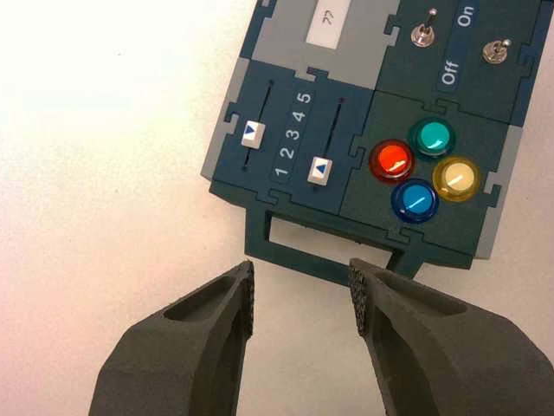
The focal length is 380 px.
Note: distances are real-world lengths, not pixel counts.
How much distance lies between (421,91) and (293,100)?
96 mm

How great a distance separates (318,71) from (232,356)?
238 millimetres

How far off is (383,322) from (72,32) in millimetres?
400

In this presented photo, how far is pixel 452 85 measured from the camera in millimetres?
279

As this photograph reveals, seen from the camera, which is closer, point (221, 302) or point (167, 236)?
point (221, 302)

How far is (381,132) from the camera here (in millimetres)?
281

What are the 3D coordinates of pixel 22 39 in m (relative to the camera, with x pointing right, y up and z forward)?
(-0.253, 0.168, 0.370)

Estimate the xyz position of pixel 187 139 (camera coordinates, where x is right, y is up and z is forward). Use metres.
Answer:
(-0.085, 0.065, 0.356)

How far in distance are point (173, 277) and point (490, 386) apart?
31.6cm

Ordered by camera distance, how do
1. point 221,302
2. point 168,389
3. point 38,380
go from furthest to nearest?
point 38,380 → point 221,302 → point 168,389

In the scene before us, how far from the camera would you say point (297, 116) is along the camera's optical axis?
0.946ft

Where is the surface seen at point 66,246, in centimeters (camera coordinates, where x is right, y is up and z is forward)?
(-20.2, -3.7, 35.9)

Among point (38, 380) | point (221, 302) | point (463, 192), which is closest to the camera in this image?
point (221, 302)

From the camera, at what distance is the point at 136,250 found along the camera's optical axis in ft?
1.168

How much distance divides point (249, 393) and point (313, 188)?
188 mm

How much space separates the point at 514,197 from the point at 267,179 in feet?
0.717

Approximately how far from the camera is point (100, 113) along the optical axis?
0.359 meters

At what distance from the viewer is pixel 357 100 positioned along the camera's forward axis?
28.5 cm

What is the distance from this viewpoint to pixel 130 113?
359mm

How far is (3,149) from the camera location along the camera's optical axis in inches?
14.31

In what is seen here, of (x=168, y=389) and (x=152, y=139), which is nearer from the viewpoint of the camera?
(x=168, y=389)

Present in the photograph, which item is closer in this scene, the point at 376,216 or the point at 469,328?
the point at 469,328

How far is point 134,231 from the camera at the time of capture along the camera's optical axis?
1.173ft
